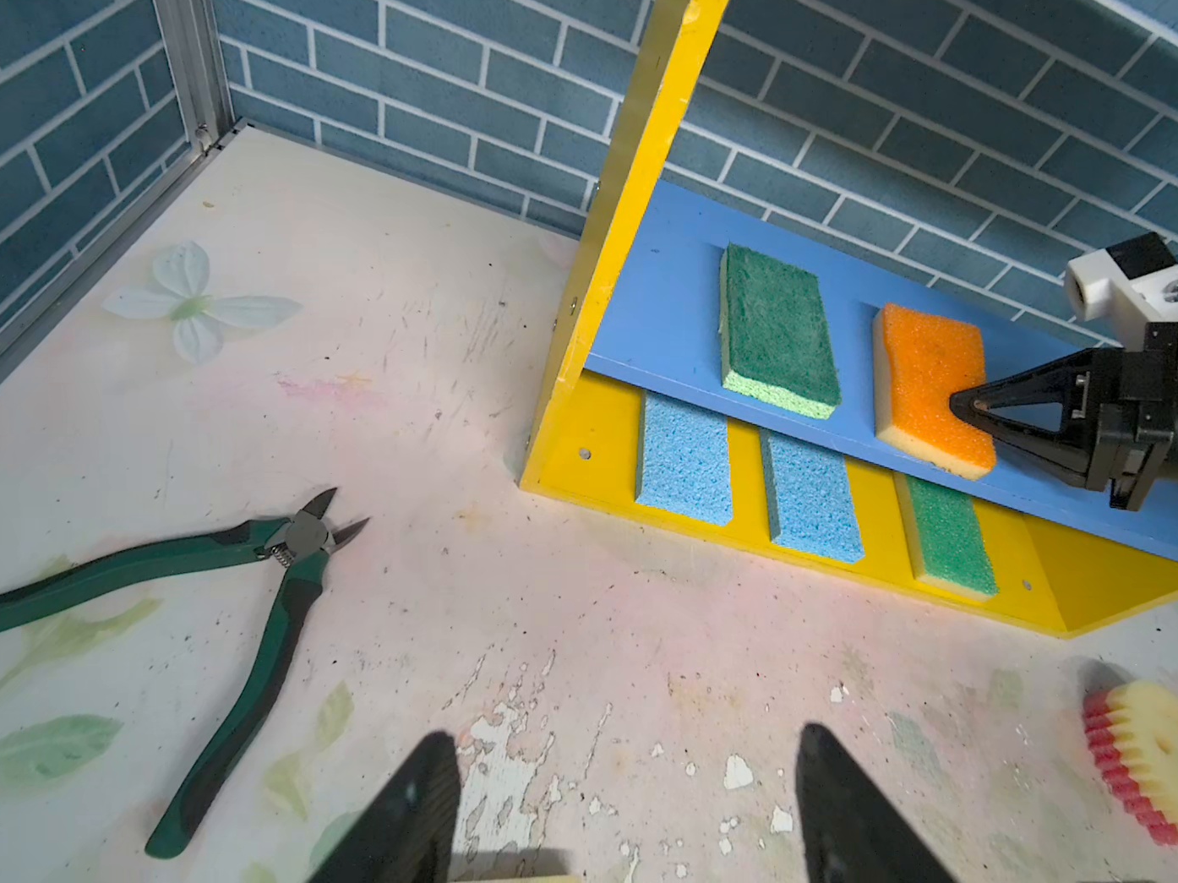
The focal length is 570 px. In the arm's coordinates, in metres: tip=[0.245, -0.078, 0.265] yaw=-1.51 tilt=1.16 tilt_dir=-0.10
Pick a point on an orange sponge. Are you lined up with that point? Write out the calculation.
Orange sponge: at (927, 349)
Going straight down, the gripper lands at: (434, 857)
Offset right in the image: about 0.263 m
Offset up in the image: about 0.260 m
Image right, in the arm's axes = (cos(yaw), sin(yaw)) = (cos(-1.51), sin(-1.51)) = (0.061, -0.998)
Image up, in the arm's axes = (-sin(yaw), cos(yaw)) = (0.998, 0.061)
Move = offset right * image right + offset up * image up = 0.263 * (0.061, -0.998) + 0.260 * (0.998, 0.061) = (0.276, -0.247) m
Target = tip + move = (0.245, -0.078) + (0.276, -0.247) = (0.521, -0.325) m
Length of the move = sqrt(0.276^2 + (-0.247)^2) = 0.370 m
Lined up (within 0.02 m)? 0.370 >= 0.02, so no
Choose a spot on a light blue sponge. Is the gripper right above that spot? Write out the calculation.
Light blue sponge: at (684, 476)
Going straight down, the gripper lands at: (434, 857)
Offset right in the image: about 0.144 m
Offset up in the image: about 0.225 m
Image right, in the arm's axes = (cos(yaw), sin(yaw)) = (cos(-1.51), sin(-1.51)) = (0.061, -0.998)
Image up, in the arm's axes = (-sin(yaw), cos(yaw)) = (0.998, 0.061)
Move = offset right * image right + offset up * image up = 0.144 * (0.061, -0.998) + 0.225 * (0.998, 0.061) = (0.233, -0.130) m
Target = tip + move = (0.245, -0.078) + (0.233, -0.130) = (0.478, -0.208) m
Length of the move = sqrt(0.233^2 + (-0.130)^2) = 0.267 m
Lined up (within 0.02 m)? 0.267 >= 0.02, so no
